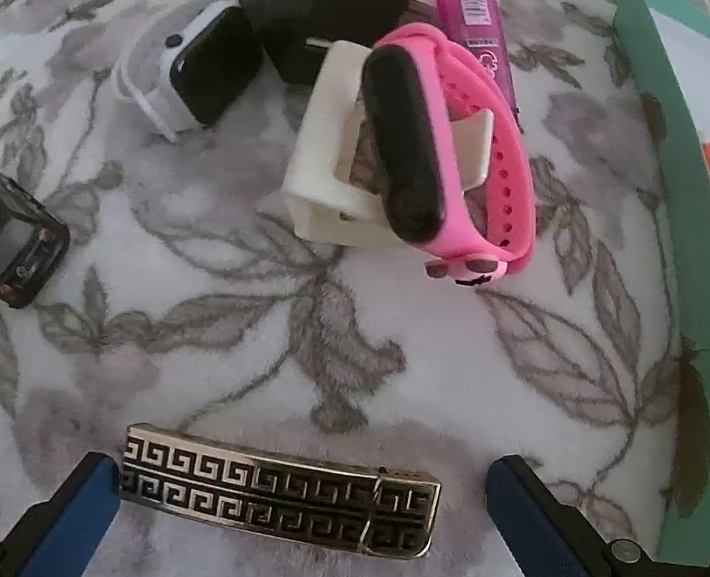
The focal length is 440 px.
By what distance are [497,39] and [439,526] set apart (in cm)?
14.4

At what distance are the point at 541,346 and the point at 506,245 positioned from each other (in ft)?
0.10

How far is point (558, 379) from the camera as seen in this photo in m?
0.12

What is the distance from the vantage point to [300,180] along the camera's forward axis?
0.331 ft

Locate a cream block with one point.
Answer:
[334,144]

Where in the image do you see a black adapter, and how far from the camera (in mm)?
(312, 0), 107 mm

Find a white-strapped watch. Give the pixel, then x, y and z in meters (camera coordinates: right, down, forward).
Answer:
[205,60], at (-0.044, -0.072, 0.119)

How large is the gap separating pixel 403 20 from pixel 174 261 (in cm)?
10.9

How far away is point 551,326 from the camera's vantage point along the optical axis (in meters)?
0.12

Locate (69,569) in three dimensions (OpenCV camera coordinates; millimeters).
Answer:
(-59, 59, 64)

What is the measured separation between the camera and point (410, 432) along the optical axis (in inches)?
4.52

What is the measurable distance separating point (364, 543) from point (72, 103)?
0.629ft

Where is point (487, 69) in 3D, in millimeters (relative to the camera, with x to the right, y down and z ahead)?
(42, -67, 120)

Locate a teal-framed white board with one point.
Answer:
(680,266)

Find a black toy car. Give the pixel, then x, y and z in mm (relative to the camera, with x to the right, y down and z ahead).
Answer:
(3,233), at (-105, -19, 102)

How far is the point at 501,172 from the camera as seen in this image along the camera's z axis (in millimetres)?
123

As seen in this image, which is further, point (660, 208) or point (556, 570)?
point (660, 208)

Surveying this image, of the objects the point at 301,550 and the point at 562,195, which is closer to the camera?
the point at 301,550

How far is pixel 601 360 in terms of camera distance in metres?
0.12

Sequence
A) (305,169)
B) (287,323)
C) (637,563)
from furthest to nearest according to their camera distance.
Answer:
(287,323) → (305,169) → (637,563)

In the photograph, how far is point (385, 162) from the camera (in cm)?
9.6

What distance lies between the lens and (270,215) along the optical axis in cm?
13.0
